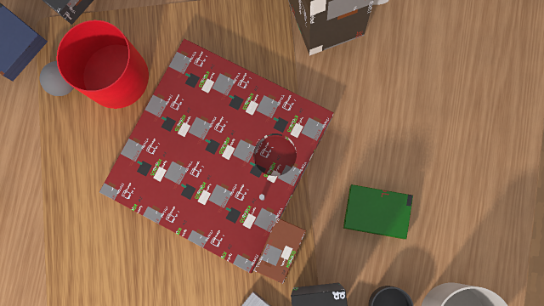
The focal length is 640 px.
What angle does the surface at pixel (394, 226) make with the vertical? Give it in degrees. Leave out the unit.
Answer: 90
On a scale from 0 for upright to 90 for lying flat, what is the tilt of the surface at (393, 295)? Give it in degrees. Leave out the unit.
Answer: 90
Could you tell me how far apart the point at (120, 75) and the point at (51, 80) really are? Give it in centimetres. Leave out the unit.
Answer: 8.1
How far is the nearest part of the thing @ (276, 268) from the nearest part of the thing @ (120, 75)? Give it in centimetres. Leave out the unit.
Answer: 23.1
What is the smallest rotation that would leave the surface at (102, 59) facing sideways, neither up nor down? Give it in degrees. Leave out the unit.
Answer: 90
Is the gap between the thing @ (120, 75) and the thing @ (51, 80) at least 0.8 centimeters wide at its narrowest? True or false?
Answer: false
